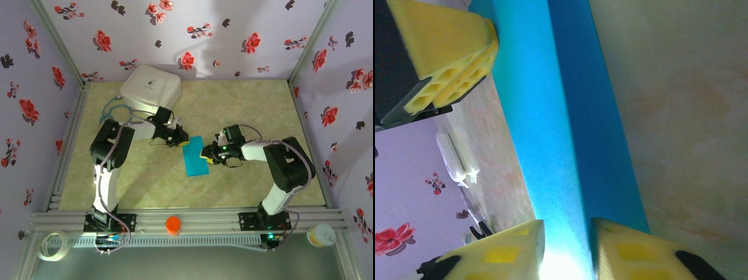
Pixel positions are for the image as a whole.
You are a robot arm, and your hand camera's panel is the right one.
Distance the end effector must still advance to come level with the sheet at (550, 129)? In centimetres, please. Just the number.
2.0
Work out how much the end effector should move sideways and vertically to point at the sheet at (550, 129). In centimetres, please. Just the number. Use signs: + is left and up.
+0.7, +3.6
